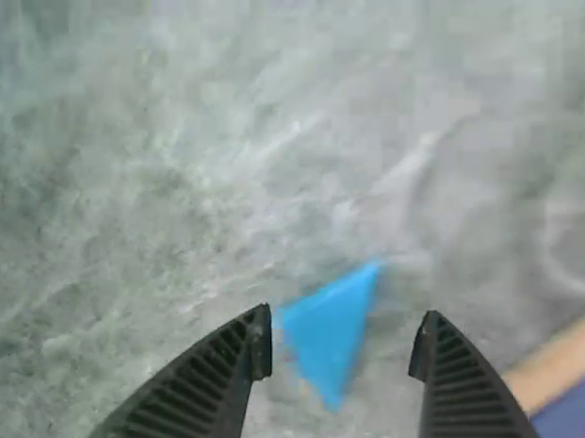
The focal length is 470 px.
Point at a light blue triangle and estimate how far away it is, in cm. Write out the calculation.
Position in the image: (331, 329)
Opposite edges: (278, 311), (363, 337)
Size in the image = √((363 - 278)² + (337 - 311)²) = 89 px
Physical size ≈ 2.8 cm
Distance from the camera = focal length × physical size / size in the image = 470 × 2.8 / 89 = 14.8 cm
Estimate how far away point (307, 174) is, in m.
0.13
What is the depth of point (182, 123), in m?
0.13
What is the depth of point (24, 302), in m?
0.14
